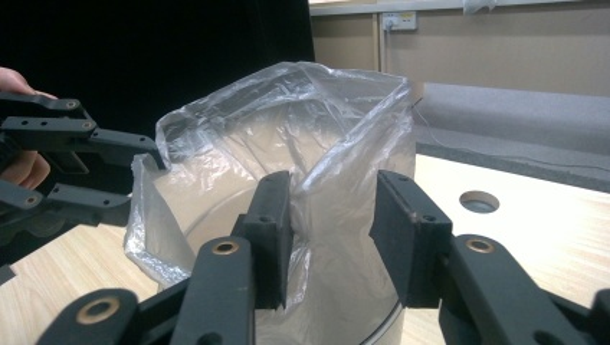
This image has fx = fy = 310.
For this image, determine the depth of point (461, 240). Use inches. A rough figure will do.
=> Approximately 3 inches
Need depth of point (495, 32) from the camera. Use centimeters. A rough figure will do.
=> Approximately 133 centimeters
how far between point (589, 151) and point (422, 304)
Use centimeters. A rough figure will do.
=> Approximately 193 centimeters
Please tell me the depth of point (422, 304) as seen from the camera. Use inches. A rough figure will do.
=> Approximately 3 inches
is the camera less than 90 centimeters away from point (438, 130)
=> No
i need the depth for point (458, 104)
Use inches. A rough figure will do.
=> Approximately 82 inches
